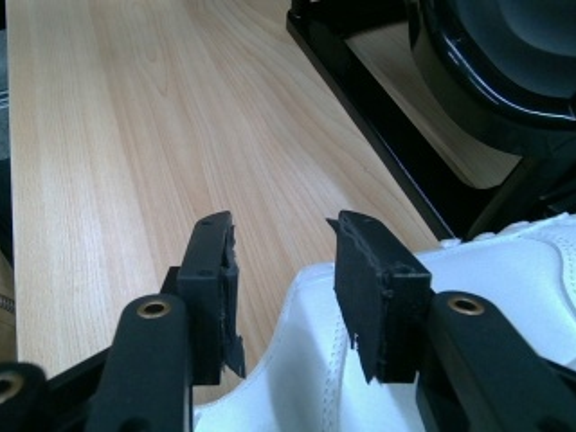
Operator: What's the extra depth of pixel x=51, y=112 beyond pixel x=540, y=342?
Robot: Pixel x=51, y=112 is 7.1 inches farther back.
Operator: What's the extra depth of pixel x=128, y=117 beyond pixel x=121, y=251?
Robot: Pixel x=128, y=117 is 2.4 inches farther back.
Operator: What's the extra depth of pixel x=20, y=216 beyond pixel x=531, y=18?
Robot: Pixel x=20, y=216 is 2.6 inches farther back.
